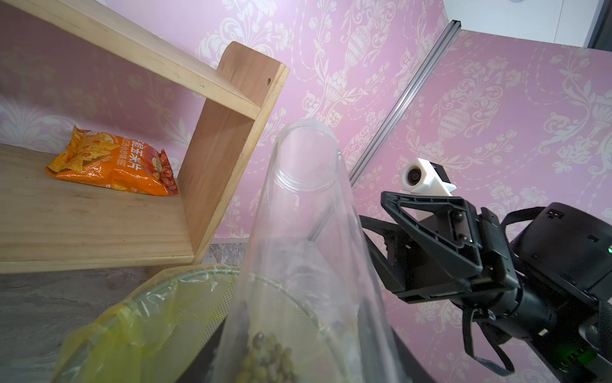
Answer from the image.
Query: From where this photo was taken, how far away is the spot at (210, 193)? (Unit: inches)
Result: approximately 11.9 inches
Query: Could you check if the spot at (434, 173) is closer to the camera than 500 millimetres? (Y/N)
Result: Y
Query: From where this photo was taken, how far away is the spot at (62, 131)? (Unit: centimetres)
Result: approximately 37.0 centimetres
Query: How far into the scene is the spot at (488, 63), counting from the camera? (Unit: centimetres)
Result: approximately 68.2 centimetres
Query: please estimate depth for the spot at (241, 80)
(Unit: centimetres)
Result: approximately 29.0 centimetres
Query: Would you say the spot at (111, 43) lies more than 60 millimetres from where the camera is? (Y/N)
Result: Y
